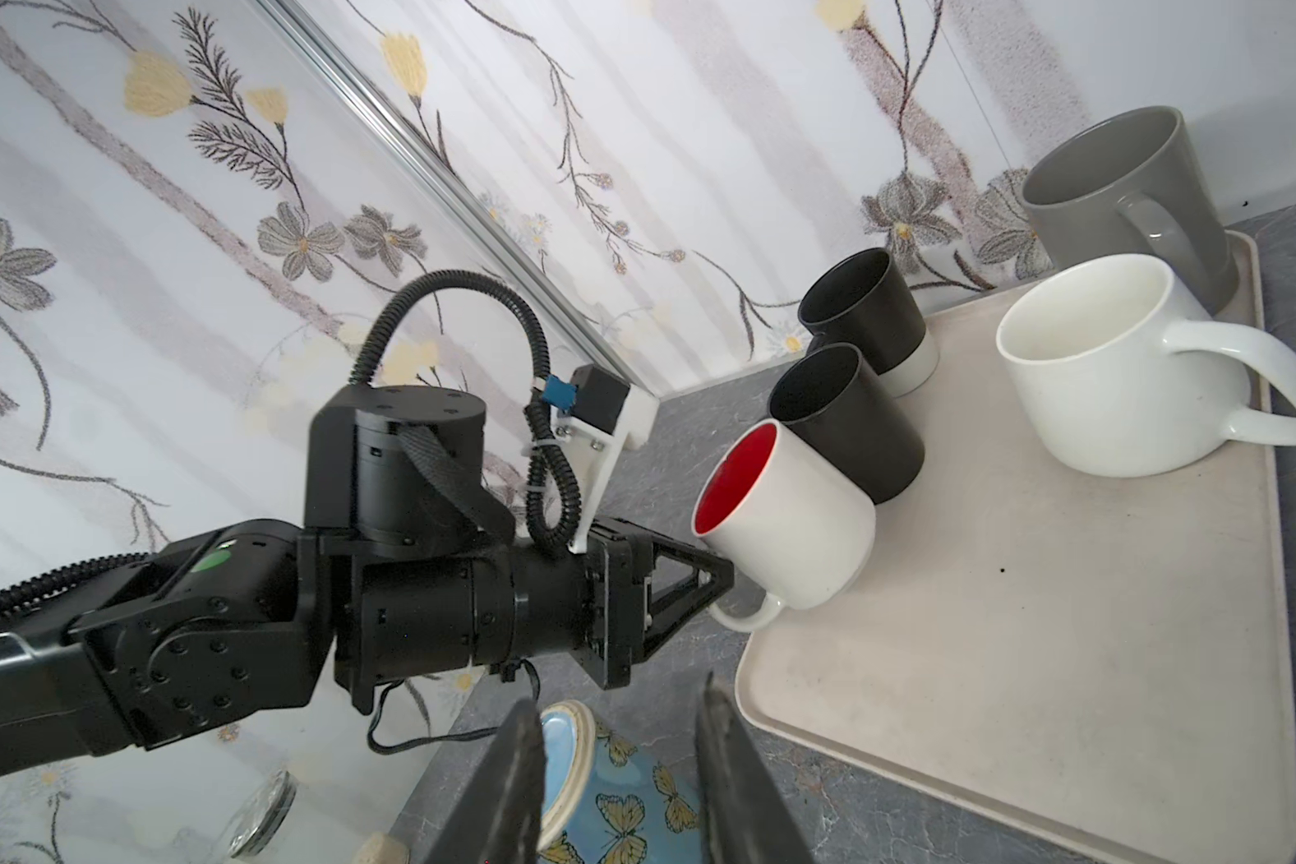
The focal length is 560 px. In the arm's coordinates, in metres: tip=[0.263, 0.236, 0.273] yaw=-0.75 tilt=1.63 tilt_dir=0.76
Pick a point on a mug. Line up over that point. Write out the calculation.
Mug: pixel (797, 518)
Where the gripper would land: below the picture
Offset right in the picture ≈ 0.018 m
Offset up in the picture ≈ 0.201 m
Picture right, in the arm's axes = (cos(yaw), sin(yaw)) = (cos(-0.75), sin(-0.75)) = (0.732, -0.682)
Picture up, in the arm's axes = (-sin(yaw), cos(yaw)) = (0.682, 0.732)
Move = offset right × picture right + offset up × picture up = 0.018 × (0.732, -0.682) + 0.201 × (0.682, 0.732) = (0.150, 0.135) m
New position = tip + move = (0.263, 0.236) + (0.150, 0.135) = (0.413, 0.371) m
Distance to move = √(0.150² + 0.135²) = 0.202 m
Lined up before moving (within 0.02 m)? 0.202 ≥ 0.02, so no
